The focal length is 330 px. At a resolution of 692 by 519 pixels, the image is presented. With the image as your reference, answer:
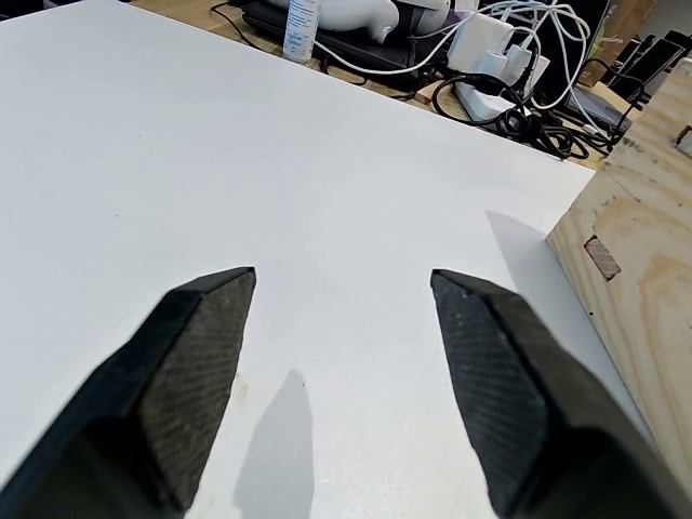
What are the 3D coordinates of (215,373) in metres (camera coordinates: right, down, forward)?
(-0.029, 0.024, 0.075)

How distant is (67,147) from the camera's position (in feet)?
0.642

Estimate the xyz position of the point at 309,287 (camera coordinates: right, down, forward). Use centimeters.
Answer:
(-1.9, 1.0, 17.7)

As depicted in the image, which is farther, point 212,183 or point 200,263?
point 212,183

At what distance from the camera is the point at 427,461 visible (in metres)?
0.133

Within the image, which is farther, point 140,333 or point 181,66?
point 181,66

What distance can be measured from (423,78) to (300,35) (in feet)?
0.645

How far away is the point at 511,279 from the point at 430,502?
15.9 cm

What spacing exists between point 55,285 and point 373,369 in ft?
0.467

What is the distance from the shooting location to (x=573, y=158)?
1.623 ft

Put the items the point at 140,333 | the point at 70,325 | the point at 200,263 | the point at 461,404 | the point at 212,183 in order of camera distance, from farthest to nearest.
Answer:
the point at 212,183, the point at 200,263, the point at 70,325, the point at 461,404, the point at 140,333

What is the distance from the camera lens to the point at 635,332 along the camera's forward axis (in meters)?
0.189

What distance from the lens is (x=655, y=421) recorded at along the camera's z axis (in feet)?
0.551

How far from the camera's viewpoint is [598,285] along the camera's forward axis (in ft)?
0.723

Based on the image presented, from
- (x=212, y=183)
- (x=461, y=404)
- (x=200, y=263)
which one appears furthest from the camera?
(x=212, y=183)

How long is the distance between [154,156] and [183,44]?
217mm

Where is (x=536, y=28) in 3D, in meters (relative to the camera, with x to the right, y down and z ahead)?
(0.278, -0.346, 0.471)

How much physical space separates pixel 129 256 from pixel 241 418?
0.316 ft

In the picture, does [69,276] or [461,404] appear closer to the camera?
[461,404]

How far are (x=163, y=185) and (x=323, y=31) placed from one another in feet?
1.326

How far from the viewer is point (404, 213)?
252 millimetres

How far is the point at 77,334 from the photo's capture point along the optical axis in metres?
0.128

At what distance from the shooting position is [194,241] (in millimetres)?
176
